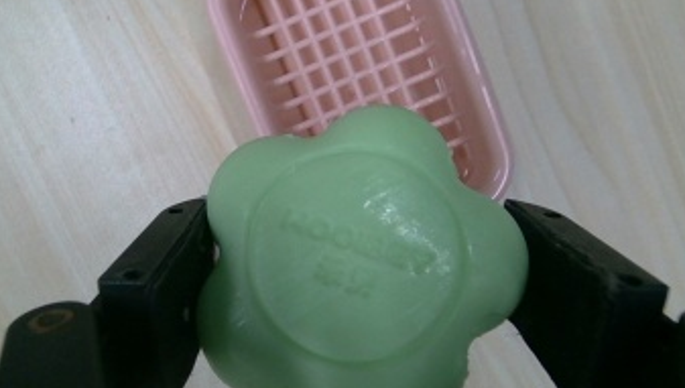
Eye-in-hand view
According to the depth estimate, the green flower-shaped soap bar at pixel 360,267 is 6.4 centimetres from the camera.
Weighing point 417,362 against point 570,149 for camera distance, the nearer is point 417,362.
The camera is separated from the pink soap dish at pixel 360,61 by 17.5 centimetres.
